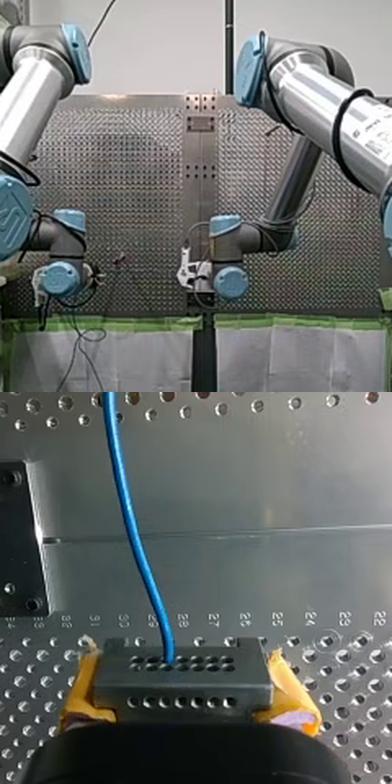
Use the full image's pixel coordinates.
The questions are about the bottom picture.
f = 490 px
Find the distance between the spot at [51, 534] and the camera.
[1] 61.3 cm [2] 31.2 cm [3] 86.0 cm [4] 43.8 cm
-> 2
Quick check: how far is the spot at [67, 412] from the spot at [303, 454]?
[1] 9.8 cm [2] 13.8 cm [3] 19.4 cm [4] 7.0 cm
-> 2
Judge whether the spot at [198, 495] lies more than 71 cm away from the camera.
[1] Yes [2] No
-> 2
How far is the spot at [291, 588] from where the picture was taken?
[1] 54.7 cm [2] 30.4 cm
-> 2
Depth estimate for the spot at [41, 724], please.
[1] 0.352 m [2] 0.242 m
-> 1
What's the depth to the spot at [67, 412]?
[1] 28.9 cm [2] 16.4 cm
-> 1
